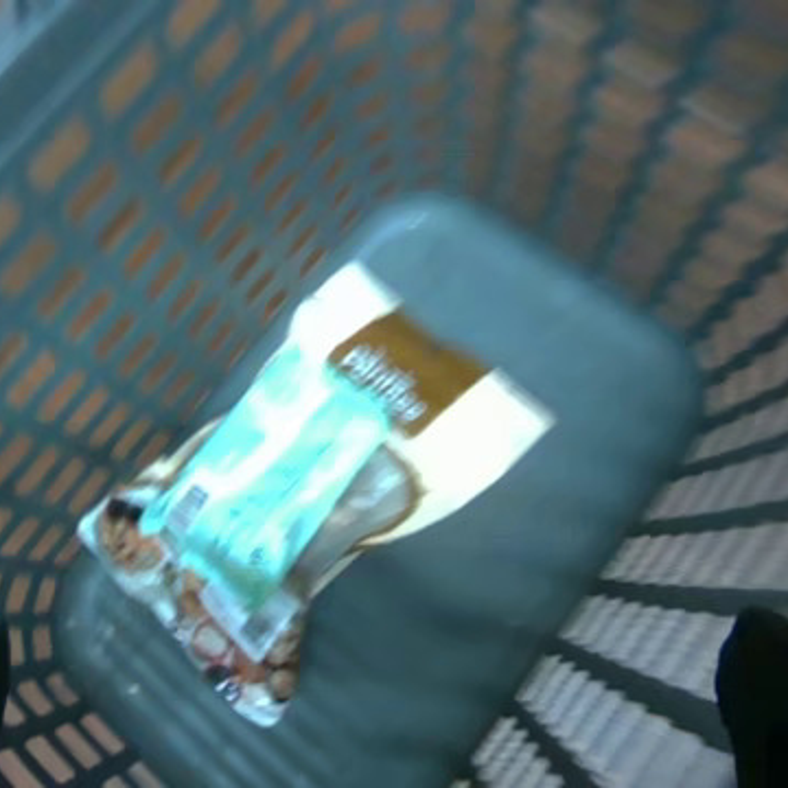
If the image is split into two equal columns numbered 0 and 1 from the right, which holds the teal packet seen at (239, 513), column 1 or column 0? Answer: column 1
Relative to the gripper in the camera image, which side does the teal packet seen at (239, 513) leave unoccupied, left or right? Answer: right
